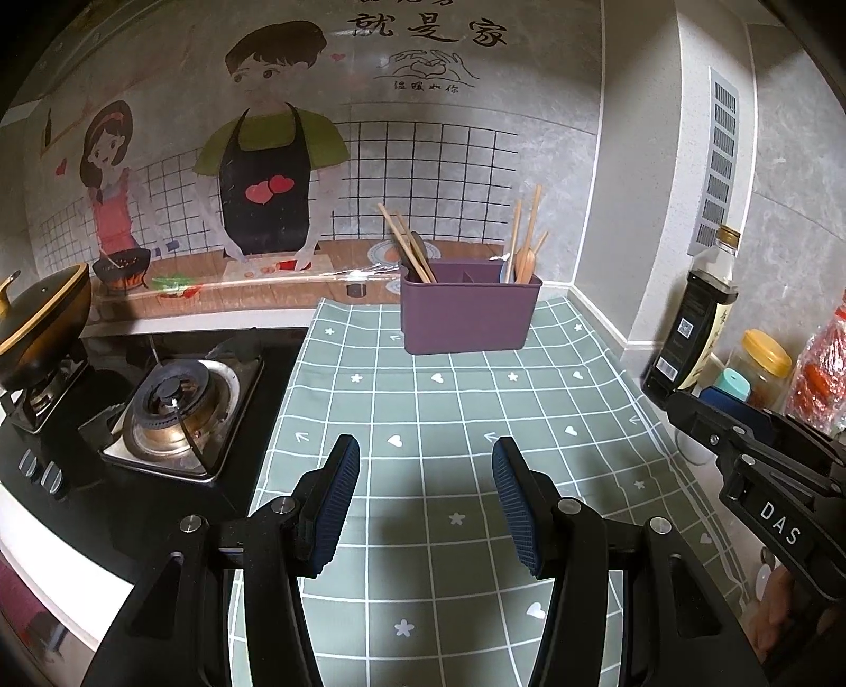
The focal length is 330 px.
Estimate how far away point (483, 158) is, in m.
0.43
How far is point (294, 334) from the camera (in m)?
0.46
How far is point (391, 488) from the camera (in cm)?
27.8
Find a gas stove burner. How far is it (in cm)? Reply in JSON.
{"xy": [177, 384], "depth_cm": 30.4}
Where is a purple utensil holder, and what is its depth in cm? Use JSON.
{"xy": [462, 313], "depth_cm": 41.8}
